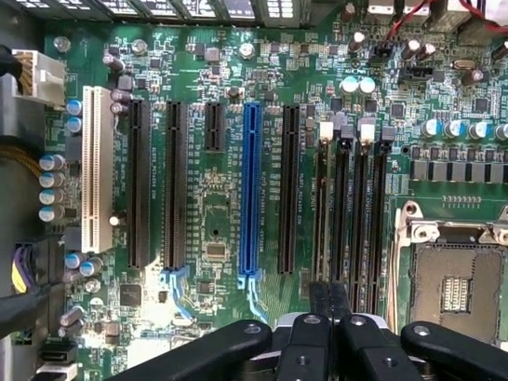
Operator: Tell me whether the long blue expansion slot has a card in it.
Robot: The long blue expansion slot is empty.
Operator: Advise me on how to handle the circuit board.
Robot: Hold it by the edges and avoid static.
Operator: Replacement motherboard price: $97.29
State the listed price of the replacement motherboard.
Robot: $97.29
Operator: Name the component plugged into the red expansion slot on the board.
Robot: There's no red expansion slot; the coloured one is blue, and it's empty.
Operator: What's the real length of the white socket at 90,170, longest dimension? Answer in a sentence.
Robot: I make the white socket at 90,170 about 8 centimeters.
